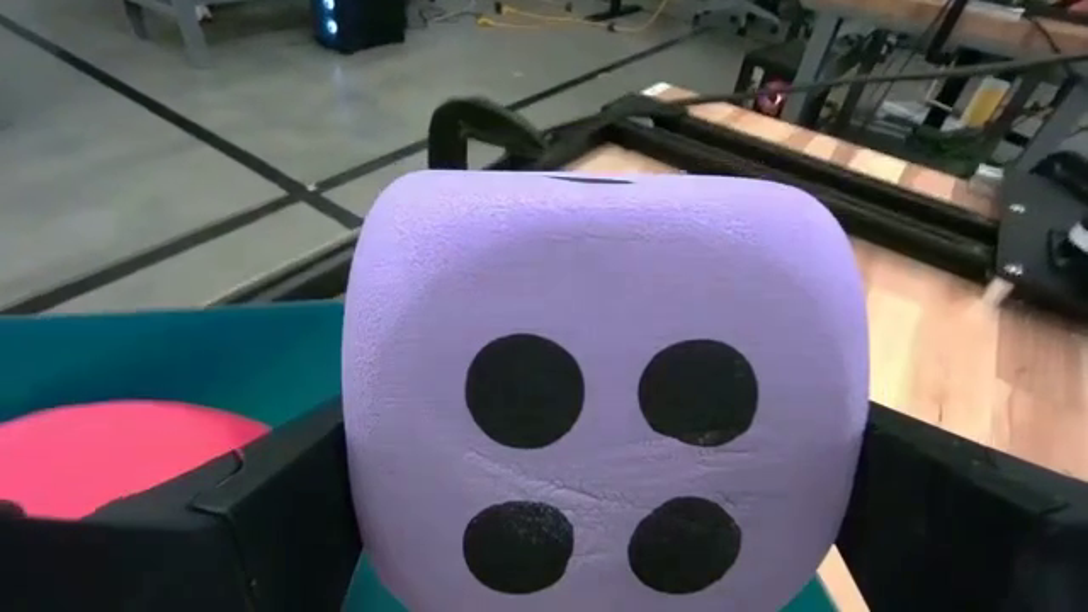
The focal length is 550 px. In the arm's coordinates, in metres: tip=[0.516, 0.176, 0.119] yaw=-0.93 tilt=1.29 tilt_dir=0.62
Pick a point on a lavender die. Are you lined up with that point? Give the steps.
Lavender die: at (606, 374)
Spot straight below the gripper: (598, 407)
Gap right in the image ≈ -0.004 m
Gap up in the image ≈ -0.022 m (measured in the arm's xy plane; from this camera angle, the point appears above the landing spot)
Image right, in the arm's axes = (cos(yaw), sin(yaw)) = (cos(-0.93), sin(-0.93)) = (0.598, -0.802)
Image up, in the arm's axes = (-sin(yaw), cos(yaw)) = (0.802, 0.598)
Move = gap right · image right + gap up · image up = -0.004 · (0.598, -0.802) + (-0.022) · (0.802, 0.598) = (-0.020, -0.010) m
Goal = tip + move = (0.516, 0.176) + (-0.020, -0.010) = (0.496, 0.166) m
Length of the move = √((-0.020)² + (-0.010)²) = 0.022 m
Lined up (within 0.02 m)? 0.022 ≥ 0.02, so no
